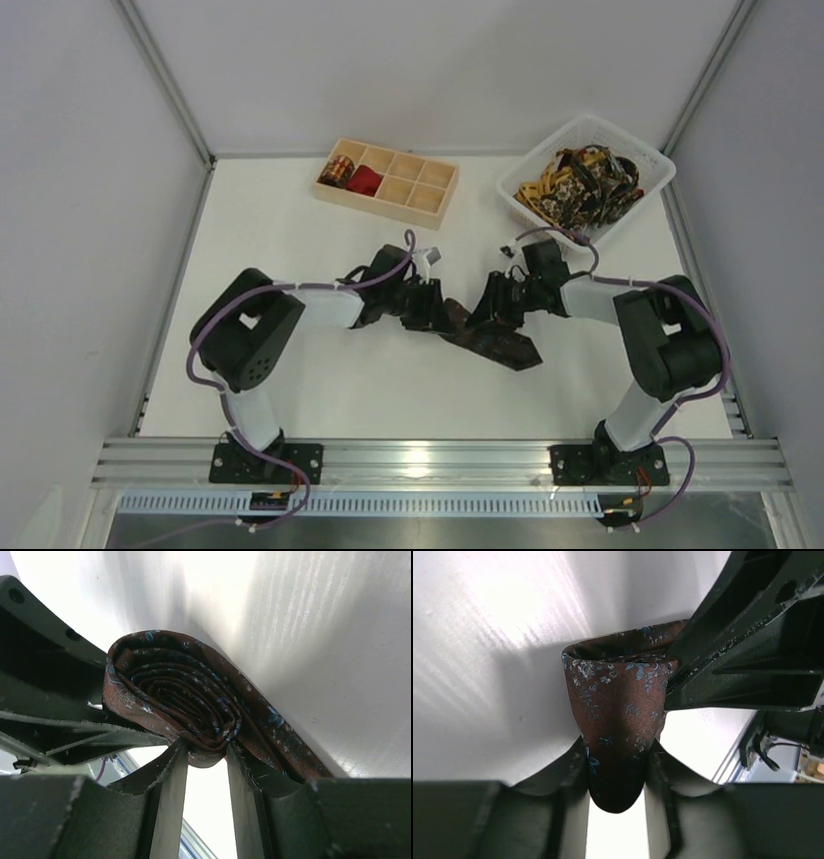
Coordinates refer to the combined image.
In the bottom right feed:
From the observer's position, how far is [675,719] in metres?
0.228

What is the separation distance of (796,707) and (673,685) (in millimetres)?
65

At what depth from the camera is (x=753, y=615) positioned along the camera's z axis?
114 millimetres

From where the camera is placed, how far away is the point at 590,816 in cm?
17.7

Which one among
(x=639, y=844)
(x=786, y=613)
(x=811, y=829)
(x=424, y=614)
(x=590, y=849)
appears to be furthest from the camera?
(x=639, y=844)

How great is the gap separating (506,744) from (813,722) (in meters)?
0.422

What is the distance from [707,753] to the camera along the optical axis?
29.8 cm

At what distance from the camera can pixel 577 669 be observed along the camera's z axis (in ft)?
0.330

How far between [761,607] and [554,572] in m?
0.096

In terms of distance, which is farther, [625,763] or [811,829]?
[625,763]

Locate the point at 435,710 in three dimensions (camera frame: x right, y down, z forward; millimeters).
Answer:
(-71, 1, 96)

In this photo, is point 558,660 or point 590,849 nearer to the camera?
point 558,660

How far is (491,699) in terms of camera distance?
10.9 centimetres

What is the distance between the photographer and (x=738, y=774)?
0.396 m

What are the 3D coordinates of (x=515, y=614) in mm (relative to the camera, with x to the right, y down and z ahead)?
(-45, -40, 107)

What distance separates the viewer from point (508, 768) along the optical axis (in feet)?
0.399

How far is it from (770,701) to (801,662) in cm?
2.4
